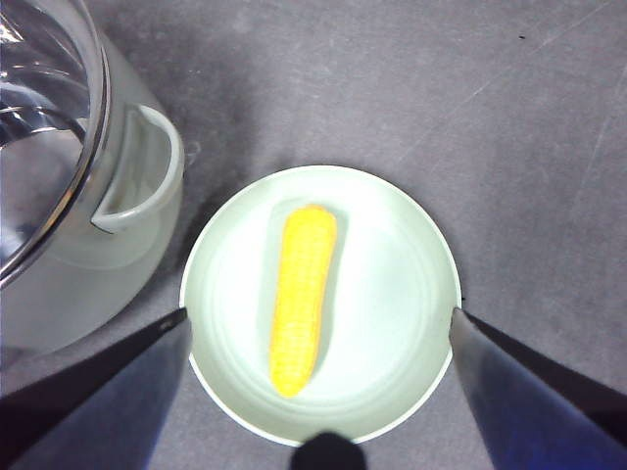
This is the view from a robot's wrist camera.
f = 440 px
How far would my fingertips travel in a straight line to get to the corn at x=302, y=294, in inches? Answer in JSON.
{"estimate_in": 6.8}

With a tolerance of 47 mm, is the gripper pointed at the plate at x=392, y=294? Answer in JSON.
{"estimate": false}

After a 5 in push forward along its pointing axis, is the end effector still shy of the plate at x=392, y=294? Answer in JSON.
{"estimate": true}

